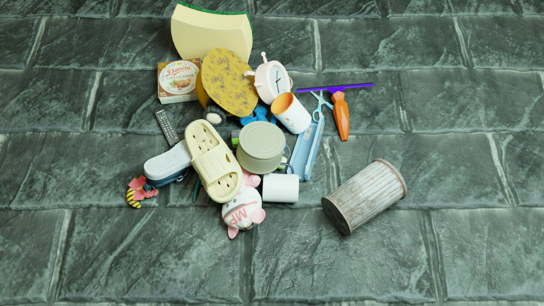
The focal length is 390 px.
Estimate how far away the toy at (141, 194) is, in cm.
110.4
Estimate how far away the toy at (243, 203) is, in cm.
107.1
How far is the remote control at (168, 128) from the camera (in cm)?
121.2
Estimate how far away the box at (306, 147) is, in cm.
115.3
